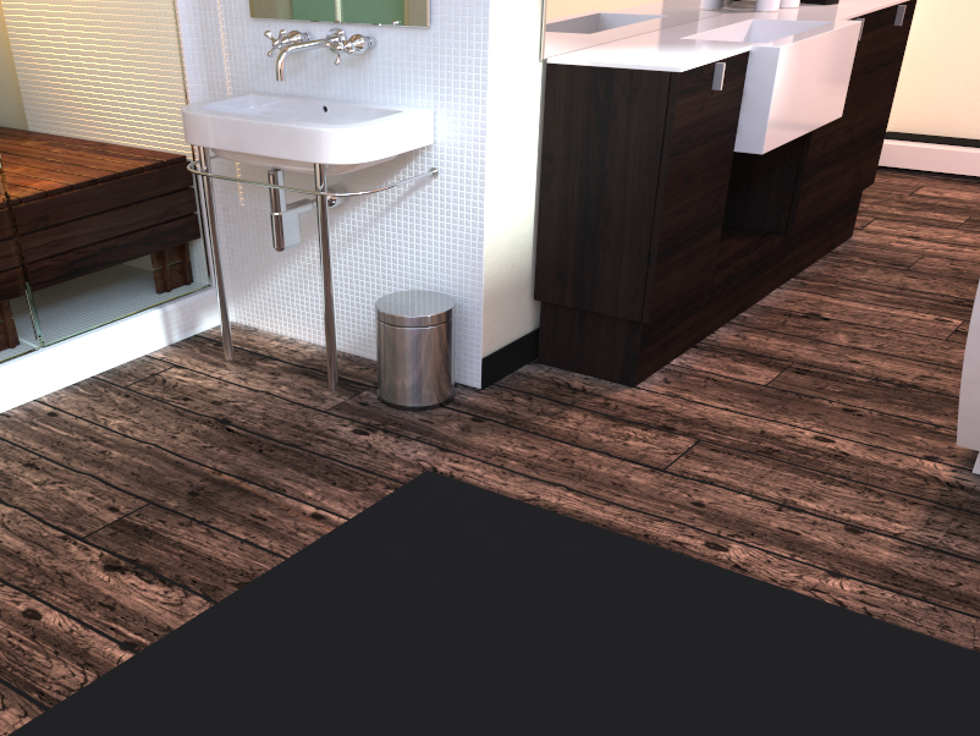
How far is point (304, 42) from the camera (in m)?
2.694
